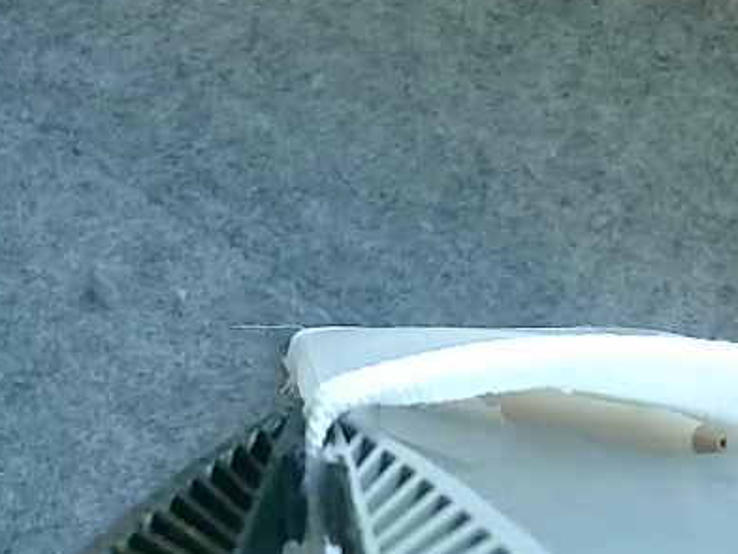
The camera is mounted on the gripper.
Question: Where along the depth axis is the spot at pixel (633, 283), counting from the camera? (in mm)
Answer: Roughly 342 millimeters

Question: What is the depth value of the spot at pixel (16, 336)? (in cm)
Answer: Roughly 30.5 centimeters

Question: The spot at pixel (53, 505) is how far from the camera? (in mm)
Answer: Roughly 285 millimeters

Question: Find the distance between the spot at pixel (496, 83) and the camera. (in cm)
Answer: Roughly 37.0 centimeters

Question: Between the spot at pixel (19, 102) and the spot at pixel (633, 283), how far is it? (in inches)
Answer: Roughly 10.1 inches

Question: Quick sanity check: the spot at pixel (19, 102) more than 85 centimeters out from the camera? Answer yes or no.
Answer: No

